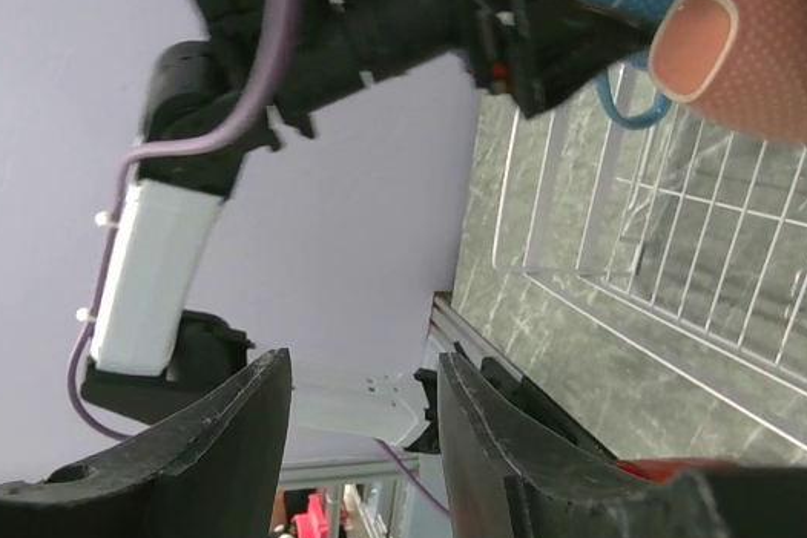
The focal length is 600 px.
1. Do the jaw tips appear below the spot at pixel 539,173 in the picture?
yes
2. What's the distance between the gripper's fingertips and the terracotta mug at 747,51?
~23.7 cm
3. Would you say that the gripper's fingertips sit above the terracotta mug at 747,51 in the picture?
no
